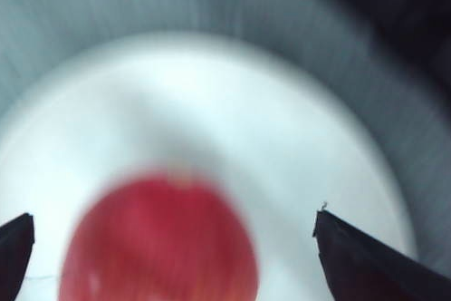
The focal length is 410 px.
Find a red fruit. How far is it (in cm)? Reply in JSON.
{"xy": [160, 268], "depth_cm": 15.5}
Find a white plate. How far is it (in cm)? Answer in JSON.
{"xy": [210, 105], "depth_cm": 21.1}
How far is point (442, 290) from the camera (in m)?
0.081
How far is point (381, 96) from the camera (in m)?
0.205
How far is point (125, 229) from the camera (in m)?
0.164
